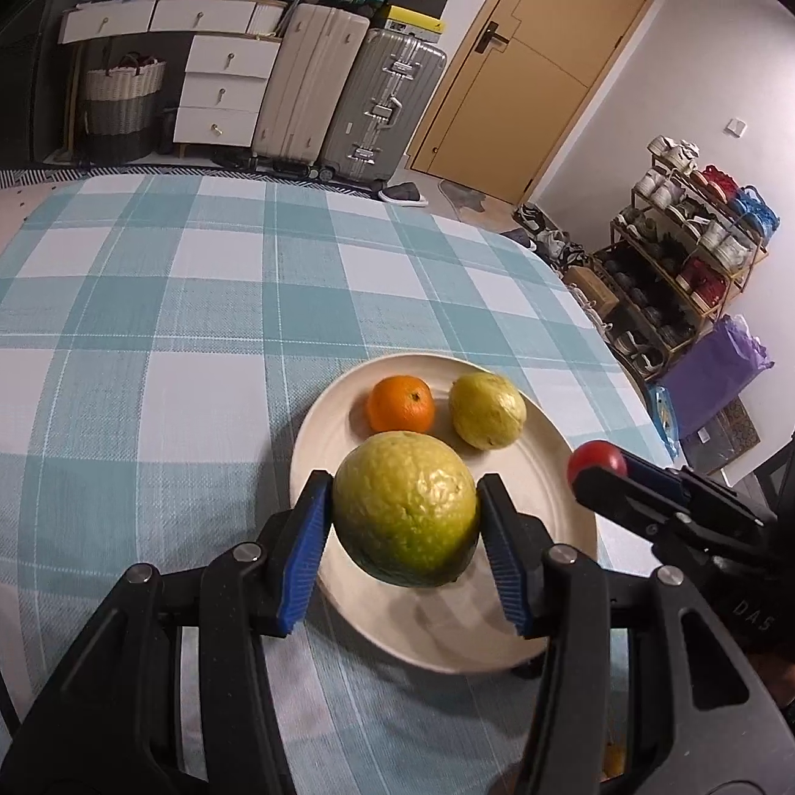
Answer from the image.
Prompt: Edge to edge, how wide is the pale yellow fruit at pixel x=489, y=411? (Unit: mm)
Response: 47 mm

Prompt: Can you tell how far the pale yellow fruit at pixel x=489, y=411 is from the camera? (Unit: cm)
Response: 21.3 cm

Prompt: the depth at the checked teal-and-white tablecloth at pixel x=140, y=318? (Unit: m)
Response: 0.202 m

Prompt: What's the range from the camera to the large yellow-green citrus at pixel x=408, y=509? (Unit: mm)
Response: 95 mm

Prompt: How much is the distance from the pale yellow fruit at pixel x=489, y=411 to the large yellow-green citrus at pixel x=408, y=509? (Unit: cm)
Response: 12.9 cm

